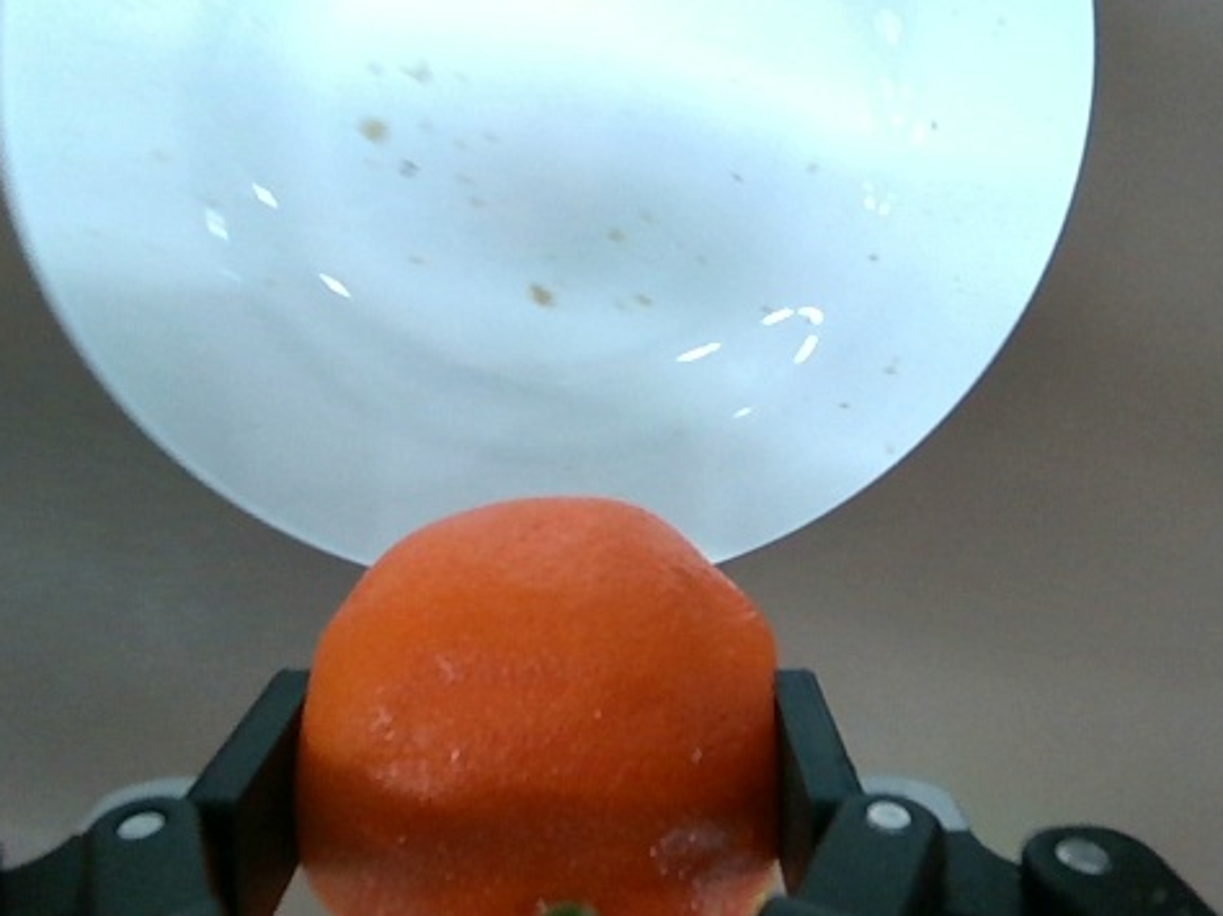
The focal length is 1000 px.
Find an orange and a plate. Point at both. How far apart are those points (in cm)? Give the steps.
Orange: pixel (535, 723), depth ≈ 12.4 cm
Plate: pixel (545, 119), depth ≈ 22.8 cm
Offset in the image plane ≈ 9.7 cm
Depth offset = 22.8 - 12.4 = 10.4 cm
Straight-line distance = √(offset in the image plane² + depth offset²) = √(9.7² + 10.4²) = 14.2 cm
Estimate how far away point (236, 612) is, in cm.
29.2
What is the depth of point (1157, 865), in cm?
10.1
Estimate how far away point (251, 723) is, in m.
0.137
